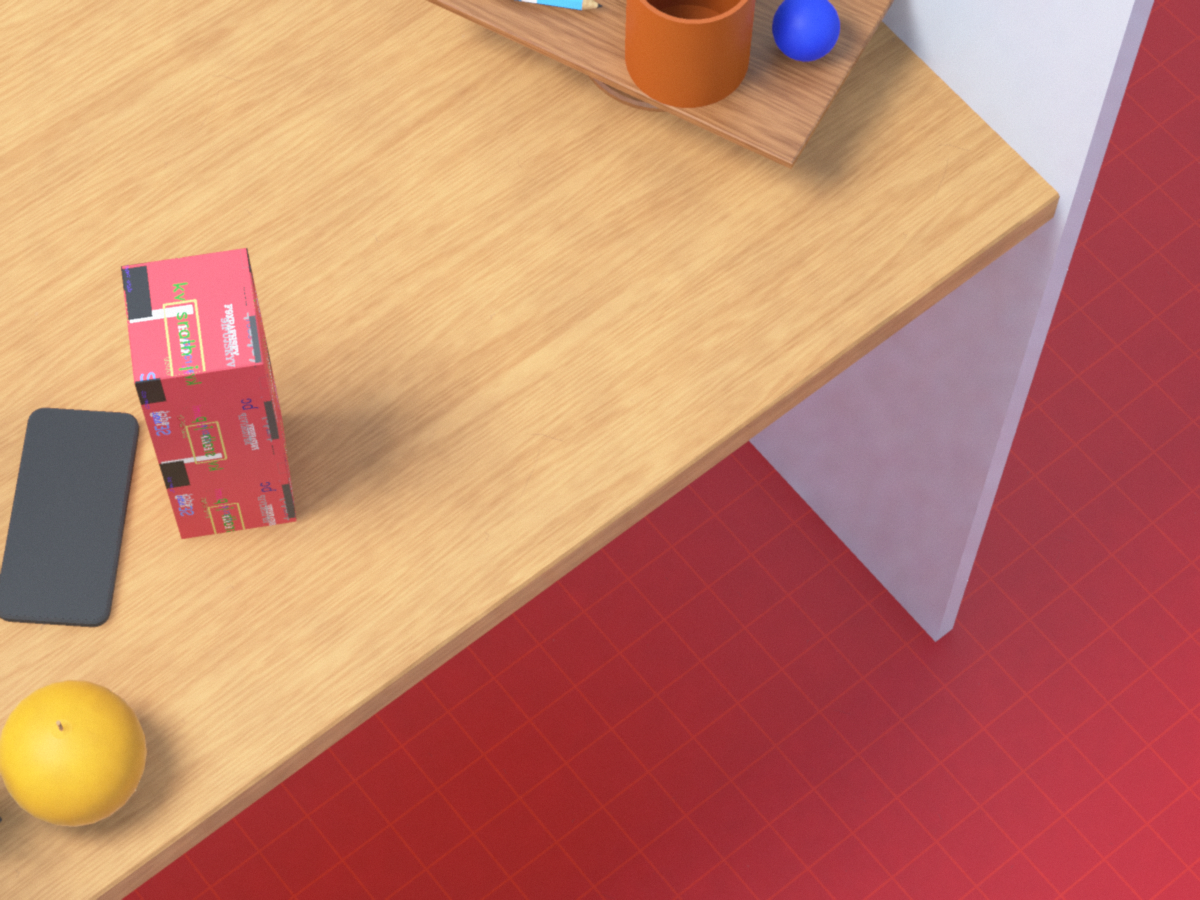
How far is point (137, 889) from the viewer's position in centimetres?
232.4

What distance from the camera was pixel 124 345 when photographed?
1.722 m

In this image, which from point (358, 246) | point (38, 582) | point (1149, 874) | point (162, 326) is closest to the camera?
point (162, 326)

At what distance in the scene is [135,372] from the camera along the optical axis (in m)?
1.483

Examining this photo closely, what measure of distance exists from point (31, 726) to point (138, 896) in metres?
0.826

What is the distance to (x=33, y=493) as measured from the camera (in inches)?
65.60

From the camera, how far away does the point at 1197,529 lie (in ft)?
8.150

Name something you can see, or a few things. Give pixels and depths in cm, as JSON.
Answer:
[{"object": "box", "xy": [209, 391], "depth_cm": 150.4}, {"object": "phone", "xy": [68, 517], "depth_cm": 165.9}]

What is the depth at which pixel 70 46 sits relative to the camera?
71.74 inches

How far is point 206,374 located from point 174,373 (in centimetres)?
1.7

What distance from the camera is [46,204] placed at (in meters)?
1.767

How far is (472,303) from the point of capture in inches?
68.41

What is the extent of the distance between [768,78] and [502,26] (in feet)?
0.569

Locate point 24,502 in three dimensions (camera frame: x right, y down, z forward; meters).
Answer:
(-0.349, 0.032, 1.663)

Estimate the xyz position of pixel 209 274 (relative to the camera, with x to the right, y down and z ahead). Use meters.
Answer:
(-0.215, -0.097, 1.511)

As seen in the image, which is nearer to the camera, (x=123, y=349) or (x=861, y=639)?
(x=123, y=349)

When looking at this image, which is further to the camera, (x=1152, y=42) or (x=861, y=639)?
(x=1152, y=42)

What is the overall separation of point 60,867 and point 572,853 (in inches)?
32.68
